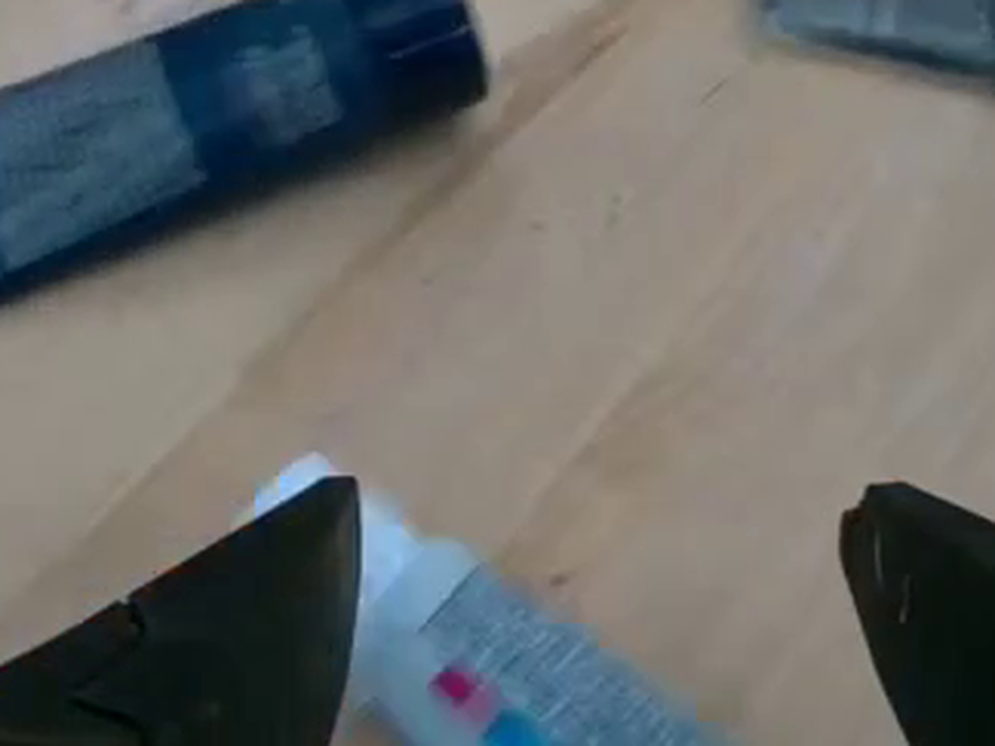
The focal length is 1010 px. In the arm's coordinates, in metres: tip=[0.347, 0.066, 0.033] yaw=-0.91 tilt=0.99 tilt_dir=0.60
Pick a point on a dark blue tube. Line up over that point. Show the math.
Dark blue tube: pixel (161, 96)
Going straight down, the gripper lands at: (548, 654)
Error right in the image: about -0.066 m
Error up in the image: about 0.086 m
Image right, in the arm's axes = (cos(yaw), sin(yaw)) = (cos(-0.91), sin(-0.91)) = (0.614, -0.790)
Image up, in the arm's axes = (-sin(yaw), cos(yaw)) = (0.790, 0.614)
Move = error right * image right + error up * image up = -0.066 * (0.614, -0.790) + 0.086 * (0.790, 0.614) = (0.027, 0.105) m
New position = tip + move = (0.347, 0.066) + (0.027, 0.105) = (0.374, 0.171) m
Distance to move = sqrt(0.027^2 + 0.105^2) = 0.108 m
Already lined up (within 0.02 m)? 0.108 >= 0.02, so no
